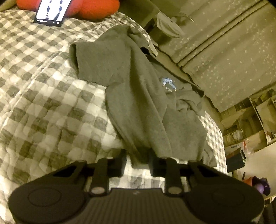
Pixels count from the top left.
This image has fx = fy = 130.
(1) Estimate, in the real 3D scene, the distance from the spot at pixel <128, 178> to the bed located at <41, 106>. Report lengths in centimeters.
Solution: 13 cm
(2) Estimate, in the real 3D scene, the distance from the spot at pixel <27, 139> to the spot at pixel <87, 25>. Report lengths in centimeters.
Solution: 30 cm
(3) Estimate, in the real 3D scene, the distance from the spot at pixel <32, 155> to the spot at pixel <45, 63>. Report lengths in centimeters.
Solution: 13 cm
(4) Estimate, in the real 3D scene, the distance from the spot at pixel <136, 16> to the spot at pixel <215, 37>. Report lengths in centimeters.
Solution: 141 cm
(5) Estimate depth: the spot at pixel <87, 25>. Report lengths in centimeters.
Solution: 26 cm
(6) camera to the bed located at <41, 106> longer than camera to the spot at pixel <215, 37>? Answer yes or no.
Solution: no
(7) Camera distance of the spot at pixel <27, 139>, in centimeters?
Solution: 10 cm
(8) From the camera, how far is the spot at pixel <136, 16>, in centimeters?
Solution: 44 cm
